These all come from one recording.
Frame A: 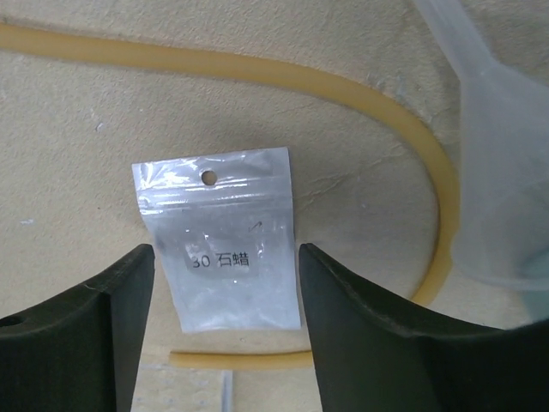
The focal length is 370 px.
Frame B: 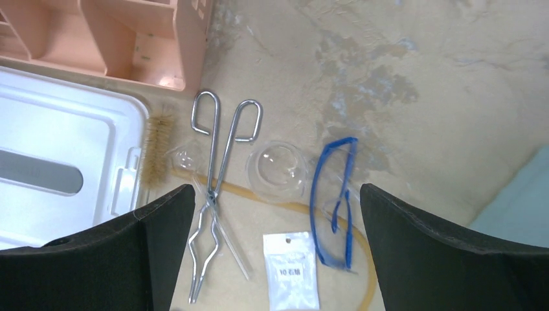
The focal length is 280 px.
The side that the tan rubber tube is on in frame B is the left.
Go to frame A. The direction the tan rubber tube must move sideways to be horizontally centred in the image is right.
